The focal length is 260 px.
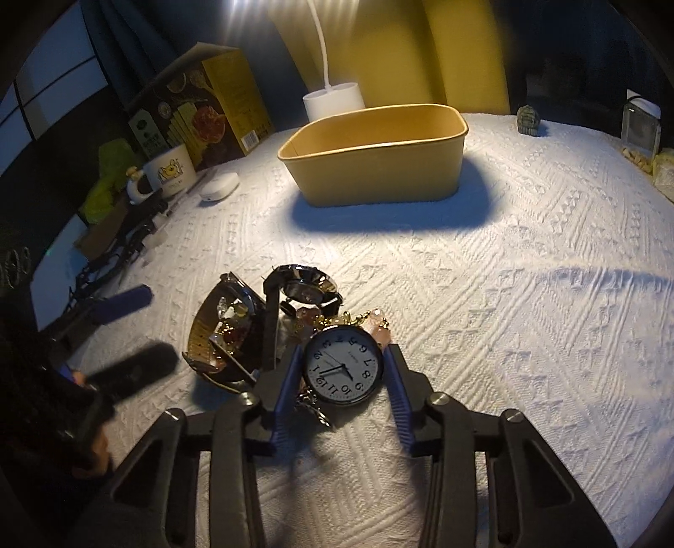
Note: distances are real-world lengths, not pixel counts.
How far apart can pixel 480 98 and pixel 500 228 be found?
0.995ft

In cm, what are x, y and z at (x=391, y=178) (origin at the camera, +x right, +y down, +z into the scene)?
(3.9, -8.0, 18.7)

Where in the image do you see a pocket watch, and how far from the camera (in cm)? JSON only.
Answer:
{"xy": [343, 365], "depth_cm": 10.8}

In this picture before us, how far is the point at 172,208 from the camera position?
356 millimetres

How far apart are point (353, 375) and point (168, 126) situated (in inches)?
22.65

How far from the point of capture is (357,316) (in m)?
0.146

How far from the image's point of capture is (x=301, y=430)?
115 millimetres

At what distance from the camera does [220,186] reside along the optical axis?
0.300 m

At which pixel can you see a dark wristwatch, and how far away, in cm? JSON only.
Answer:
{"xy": [306, 289], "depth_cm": 13.2}

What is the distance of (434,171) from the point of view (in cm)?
17.3

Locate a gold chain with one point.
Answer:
(337, 318)

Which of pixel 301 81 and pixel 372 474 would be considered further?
pixel 301 81

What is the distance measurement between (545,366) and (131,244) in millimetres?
493

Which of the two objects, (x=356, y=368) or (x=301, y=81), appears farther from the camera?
(x=301, y=81)

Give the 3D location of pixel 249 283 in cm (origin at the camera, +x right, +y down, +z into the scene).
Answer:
(-7.2, 0.1, 19.3)

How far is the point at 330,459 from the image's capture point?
0.334ft

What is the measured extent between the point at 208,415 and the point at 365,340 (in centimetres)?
7.1

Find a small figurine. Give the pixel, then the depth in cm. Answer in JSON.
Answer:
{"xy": [529, 120], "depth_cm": 21.9}

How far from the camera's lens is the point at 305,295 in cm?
13.3

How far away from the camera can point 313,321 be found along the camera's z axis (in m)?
0.128

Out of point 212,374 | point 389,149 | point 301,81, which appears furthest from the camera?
point 301,81
